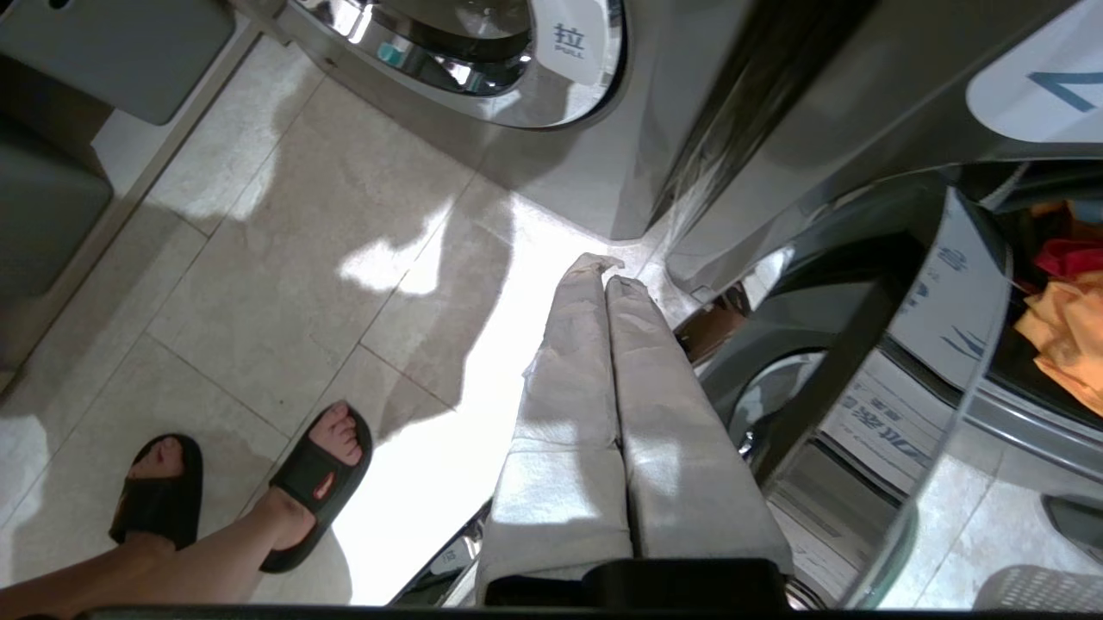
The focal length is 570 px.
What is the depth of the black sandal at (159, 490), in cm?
106.6
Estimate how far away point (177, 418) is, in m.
1.197
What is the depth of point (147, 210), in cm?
129.8
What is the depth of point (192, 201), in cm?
128.4
